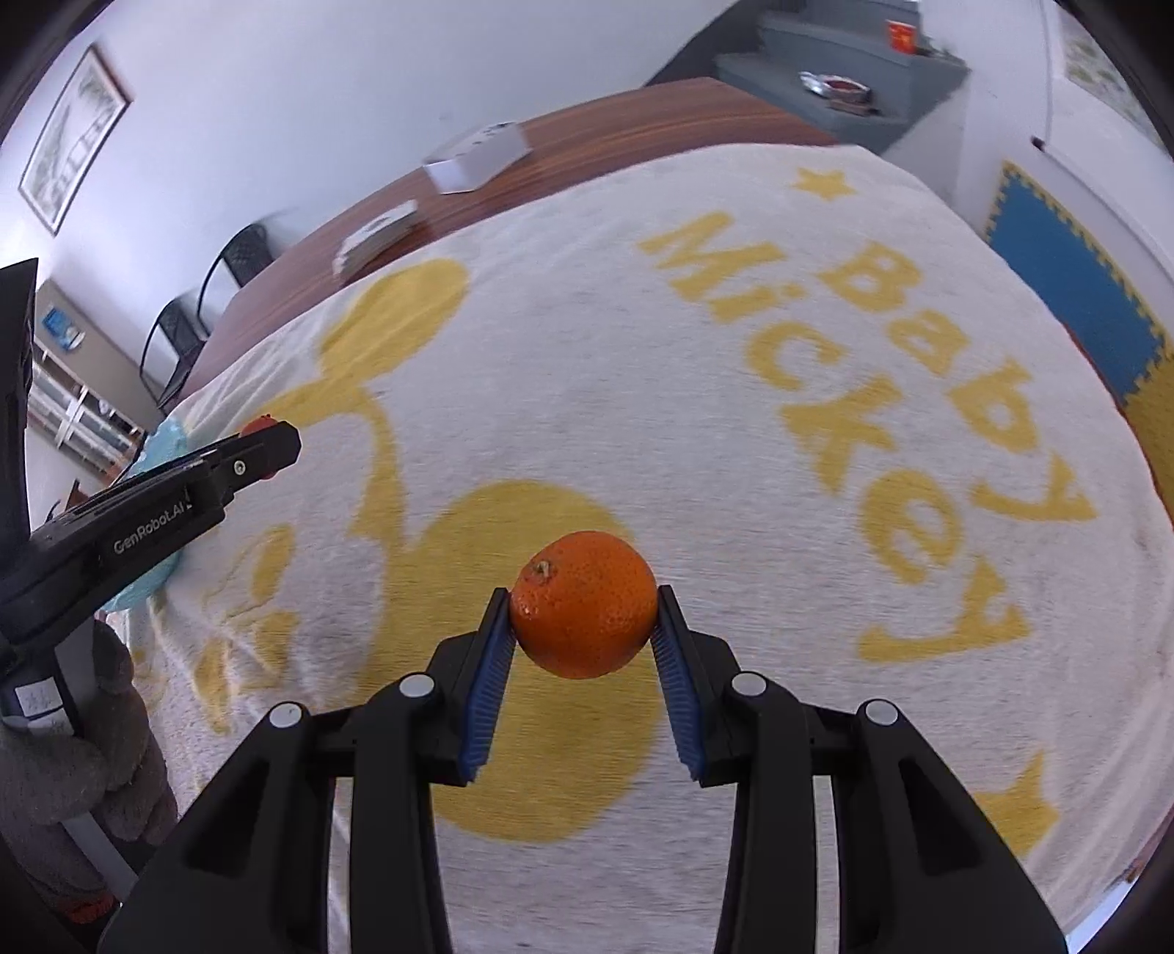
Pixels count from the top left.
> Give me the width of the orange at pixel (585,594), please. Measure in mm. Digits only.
37
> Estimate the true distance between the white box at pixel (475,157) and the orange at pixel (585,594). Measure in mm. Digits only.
507
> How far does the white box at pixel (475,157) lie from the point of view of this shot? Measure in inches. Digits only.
15.7
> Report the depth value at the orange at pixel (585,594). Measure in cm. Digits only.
10.1
